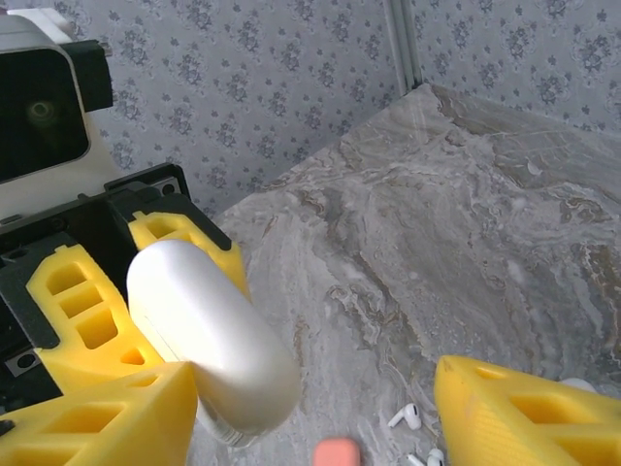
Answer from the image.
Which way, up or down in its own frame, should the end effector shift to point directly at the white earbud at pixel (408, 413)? down
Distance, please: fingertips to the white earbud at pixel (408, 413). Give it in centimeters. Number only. 30.5
